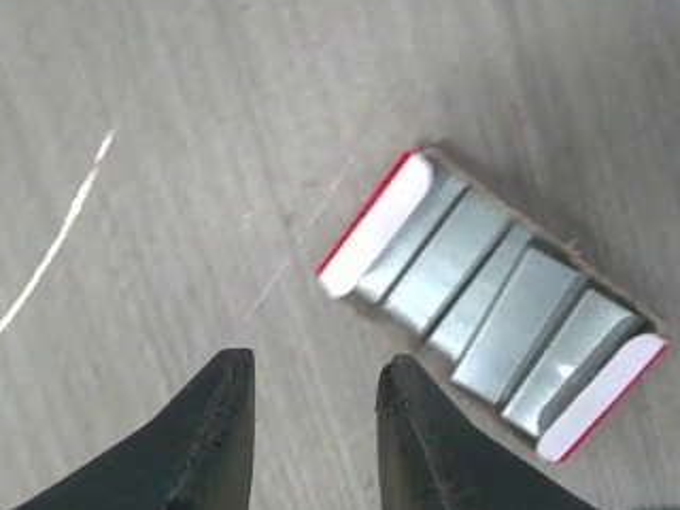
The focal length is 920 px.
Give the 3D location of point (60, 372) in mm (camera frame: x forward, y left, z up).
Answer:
(248, 76, -32)

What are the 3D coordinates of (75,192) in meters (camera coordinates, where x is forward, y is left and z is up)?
(0.236, 0.068, 0.016)

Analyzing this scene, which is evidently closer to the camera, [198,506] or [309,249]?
[198,506]

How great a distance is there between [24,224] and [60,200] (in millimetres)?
13

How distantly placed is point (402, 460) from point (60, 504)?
38 mm

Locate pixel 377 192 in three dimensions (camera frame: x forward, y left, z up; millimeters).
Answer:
(206, -8, 14)

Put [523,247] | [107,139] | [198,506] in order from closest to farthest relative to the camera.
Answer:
1. [198,506]
2. [523,247]
3. [107,139]

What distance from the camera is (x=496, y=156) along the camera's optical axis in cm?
21.0

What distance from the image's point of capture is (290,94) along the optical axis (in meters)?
0.217

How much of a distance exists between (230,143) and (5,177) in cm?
6.4

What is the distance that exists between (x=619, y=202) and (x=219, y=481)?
133 millimetres

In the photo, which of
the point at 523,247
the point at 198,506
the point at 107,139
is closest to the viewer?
the point at 198,506

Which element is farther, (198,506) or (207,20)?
(207,20)

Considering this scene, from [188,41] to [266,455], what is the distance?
10.7 cm

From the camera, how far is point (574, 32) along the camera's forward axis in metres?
0.200

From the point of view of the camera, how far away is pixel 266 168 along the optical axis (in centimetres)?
22.3

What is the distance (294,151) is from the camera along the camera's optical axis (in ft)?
0.723

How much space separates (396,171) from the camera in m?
0.204

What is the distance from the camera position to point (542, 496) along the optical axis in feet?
0.287

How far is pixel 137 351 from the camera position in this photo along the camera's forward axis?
0.793 feet

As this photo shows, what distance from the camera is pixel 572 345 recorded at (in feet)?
0.676

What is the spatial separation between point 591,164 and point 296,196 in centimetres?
6.9

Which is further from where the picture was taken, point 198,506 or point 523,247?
point 523,247
